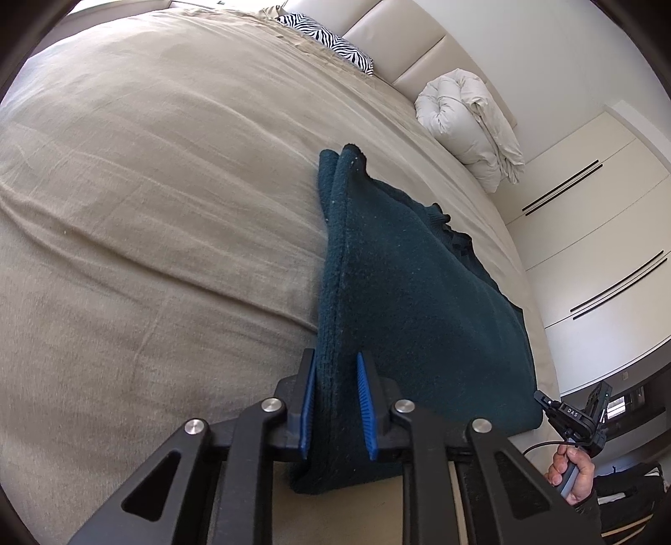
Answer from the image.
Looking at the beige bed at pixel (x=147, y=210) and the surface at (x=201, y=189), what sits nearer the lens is the beige bed at pixel (x=147, y=210).
